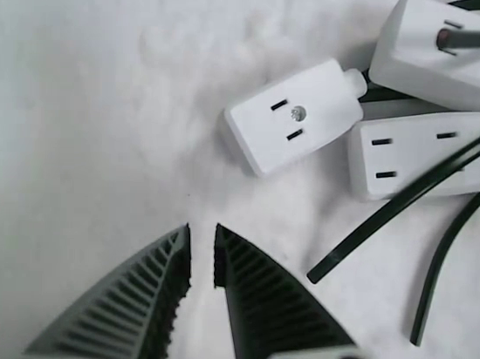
(1) Give your best guess for how wide the white plug at 302,112 is. In millimetres, please. Digits only.
Solution: 24
(2) What is the length of the white plug at 302,112 at its widest or tallest, whichever is longer? In millimetres, please. Digits only.
Solution: 50
(3) Estimate the distance from the camera to the white plug at 302,112. In millimetres, please. Digits only.
Solution: 126
(4) What is the distance between the camera and the outlet at 453,78? In millimetres, please. Digits only.
Solution: 119
